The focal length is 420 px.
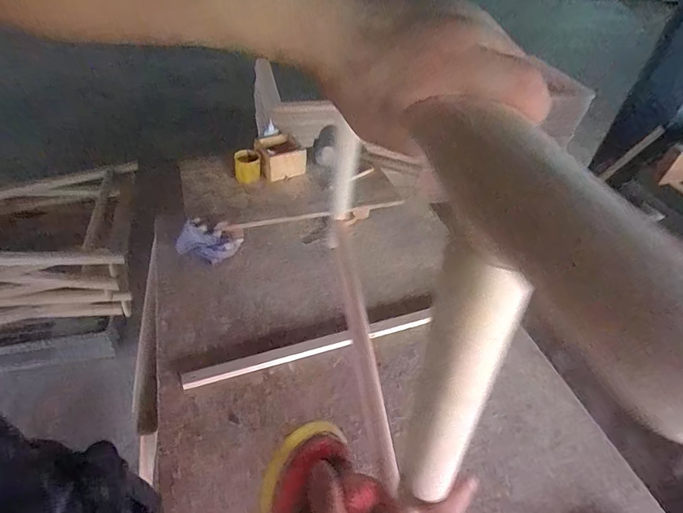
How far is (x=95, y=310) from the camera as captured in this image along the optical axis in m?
1.384

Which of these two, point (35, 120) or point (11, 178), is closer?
point (35, 120)

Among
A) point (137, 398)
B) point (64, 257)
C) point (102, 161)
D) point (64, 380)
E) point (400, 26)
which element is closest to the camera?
point (400, 26)

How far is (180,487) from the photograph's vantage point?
0.650 m

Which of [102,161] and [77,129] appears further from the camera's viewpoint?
[102,161]

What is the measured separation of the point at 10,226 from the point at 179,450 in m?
1.347

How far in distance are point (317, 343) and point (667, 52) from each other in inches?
61.98

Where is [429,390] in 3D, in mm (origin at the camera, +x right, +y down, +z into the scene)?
(60, 91, 291)

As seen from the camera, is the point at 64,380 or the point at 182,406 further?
the point at 64,380

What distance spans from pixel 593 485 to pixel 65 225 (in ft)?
5.867

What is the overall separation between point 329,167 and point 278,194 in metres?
0.185

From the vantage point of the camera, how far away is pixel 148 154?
1572mm

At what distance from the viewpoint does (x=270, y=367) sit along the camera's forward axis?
2.709 ft

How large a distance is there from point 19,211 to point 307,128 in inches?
44.49

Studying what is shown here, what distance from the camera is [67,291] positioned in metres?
1.318

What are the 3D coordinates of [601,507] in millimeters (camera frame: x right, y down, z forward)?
(422, 409, 709)

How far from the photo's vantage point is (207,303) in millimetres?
921

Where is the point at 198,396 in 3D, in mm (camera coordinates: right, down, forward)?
(-268, 259, 764)

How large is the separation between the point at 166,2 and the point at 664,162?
1497 millimetres

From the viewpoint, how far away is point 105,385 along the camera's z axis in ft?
4.798

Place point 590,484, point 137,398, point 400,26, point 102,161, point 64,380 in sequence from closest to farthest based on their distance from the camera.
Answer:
point 400,26 < point 590,484 < point 137,398 < point 64,380 < point 102,161

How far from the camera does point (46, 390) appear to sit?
4.524 feet

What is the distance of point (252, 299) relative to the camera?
0.952 metres
